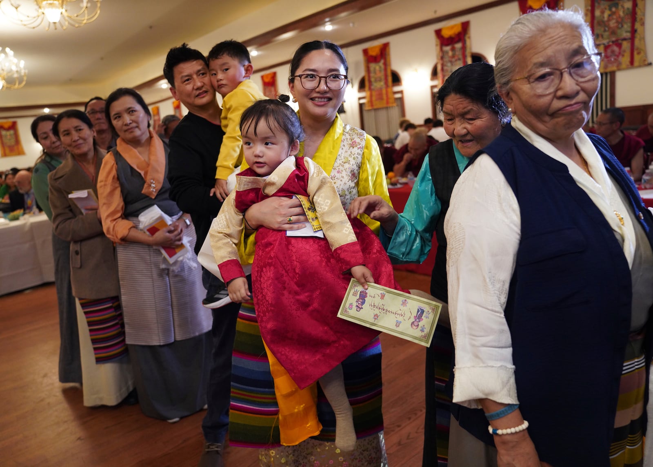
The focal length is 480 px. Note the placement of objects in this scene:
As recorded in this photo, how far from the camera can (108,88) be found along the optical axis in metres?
16.7

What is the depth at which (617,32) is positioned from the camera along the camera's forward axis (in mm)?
7277

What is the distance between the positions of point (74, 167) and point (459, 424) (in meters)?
2.59

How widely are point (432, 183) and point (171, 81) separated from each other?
1.35 m

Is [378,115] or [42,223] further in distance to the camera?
[378,115]

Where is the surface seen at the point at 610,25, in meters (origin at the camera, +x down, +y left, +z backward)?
(-3.16, -4.31, -7.26)

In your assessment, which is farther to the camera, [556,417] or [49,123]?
[49,123]

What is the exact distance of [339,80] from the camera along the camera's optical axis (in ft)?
4.91

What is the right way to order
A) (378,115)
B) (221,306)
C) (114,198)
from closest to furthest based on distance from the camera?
(221,306) < (114,198) < (378,115)

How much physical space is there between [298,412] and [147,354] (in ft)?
4.90

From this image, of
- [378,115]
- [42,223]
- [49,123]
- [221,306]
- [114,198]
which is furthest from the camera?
[378,115]

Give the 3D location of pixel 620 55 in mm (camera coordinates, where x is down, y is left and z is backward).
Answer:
(-2772, -4570, -7438)

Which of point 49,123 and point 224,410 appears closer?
point 224,410

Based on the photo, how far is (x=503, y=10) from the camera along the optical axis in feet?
28.5

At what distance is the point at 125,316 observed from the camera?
2643 mm

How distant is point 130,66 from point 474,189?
1483 centimetres

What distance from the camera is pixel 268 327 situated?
4.44ft

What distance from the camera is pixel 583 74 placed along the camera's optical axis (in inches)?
39.5

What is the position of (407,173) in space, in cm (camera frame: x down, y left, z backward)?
(-80, -107, -638)

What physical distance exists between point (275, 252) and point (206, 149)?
0.85 metres

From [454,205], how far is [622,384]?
564 mm

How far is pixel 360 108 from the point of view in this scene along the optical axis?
12.7 metres

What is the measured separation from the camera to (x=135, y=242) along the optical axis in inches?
101
